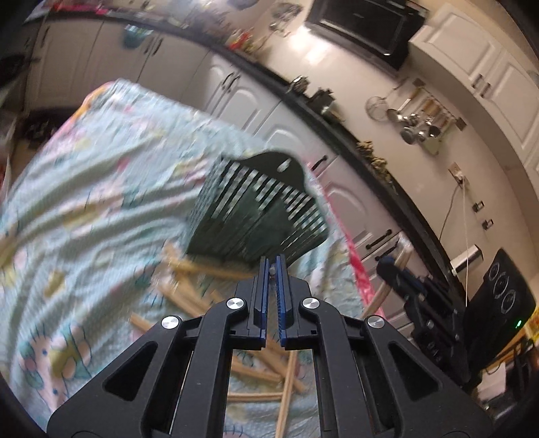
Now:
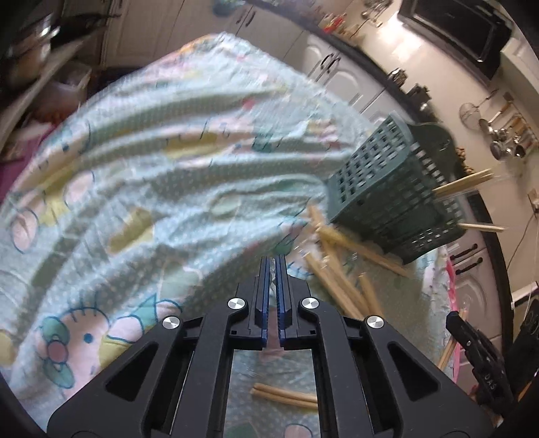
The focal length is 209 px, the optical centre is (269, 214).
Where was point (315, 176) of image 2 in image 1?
[174, 217]
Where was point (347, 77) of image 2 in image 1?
[246, 94]
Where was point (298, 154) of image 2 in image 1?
[160, 202]
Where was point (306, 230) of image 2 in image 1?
[160, 267]
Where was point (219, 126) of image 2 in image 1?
[97, 194]
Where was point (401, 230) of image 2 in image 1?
[254, 249]
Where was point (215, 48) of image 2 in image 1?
[106, 103]
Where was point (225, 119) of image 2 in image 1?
[103, 185]
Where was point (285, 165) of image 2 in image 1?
[146, 215]
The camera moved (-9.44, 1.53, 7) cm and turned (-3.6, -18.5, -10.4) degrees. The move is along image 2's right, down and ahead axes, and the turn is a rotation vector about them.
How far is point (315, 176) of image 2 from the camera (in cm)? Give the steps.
Match in image 1: (174, 217)
Lens distortion: too large to triangulate
Estimated depth ≈ 24.3 cm
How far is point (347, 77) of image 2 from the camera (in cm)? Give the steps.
Match in image 1: (246, 94)
Lens distortion: too large to triangulate
Estimated depth ≈ 84.9 cm
